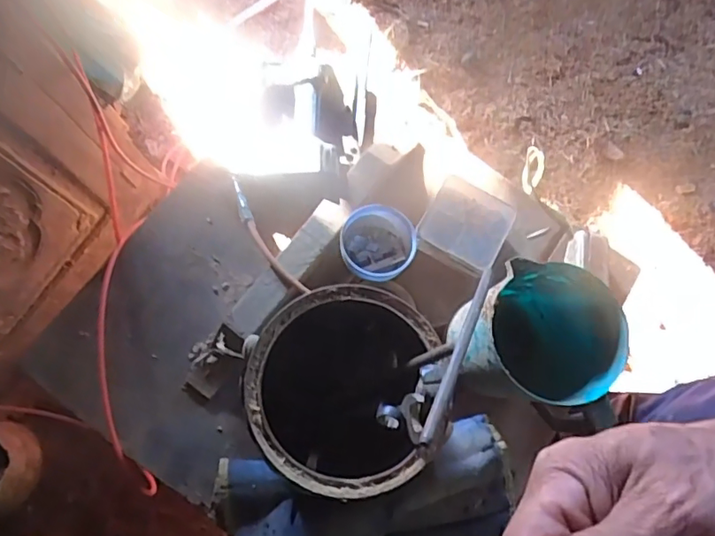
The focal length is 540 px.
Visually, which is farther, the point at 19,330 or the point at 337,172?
the point at 19,330

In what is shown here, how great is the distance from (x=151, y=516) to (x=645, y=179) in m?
1.25

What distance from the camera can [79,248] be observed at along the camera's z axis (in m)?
0.90

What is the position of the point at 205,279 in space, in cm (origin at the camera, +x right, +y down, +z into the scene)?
(-20.6, 1.6, 73.7)

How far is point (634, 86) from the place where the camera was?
1299mm

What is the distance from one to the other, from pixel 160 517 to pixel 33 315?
0.43 meters

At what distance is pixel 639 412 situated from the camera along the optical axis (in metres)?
0.67

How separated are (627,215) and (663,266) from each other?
13.4 cm

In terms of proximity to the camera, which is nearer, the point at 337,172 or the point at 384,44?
the point at 337,172

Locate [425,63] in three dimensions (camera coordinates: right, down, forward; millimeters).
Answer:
(175, -531, 1406)

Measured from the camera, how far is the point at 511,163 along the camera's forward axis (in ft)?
4.22

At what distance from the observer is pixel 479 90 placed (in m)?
1.37

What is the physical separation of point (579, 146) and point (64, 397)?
1148mm

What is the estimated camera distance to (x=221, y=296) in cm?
72.9

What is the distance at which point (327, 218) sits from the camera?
71.2 cm

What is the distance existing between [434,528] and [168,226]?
0.53 meters

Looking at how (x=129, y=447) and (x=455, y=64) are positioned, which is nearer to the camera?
(x=129, y=447)

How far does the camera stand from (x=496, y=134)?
1313mm

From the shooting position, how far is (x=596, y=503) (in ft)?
0.61

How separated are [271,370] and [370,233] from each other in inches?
8.87

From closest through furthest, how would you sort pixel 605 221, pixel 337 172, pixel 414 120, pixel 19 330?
pixel 337 172 → pixel 19 330 → pixel 605 221 → pixel 414 120

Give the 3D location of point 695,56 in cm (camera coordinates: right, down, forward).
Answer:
(81.3, -51.1, 130.7)

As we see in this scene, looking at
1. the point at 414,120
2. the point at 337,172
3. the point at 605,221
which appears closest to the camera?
the point at 337,172
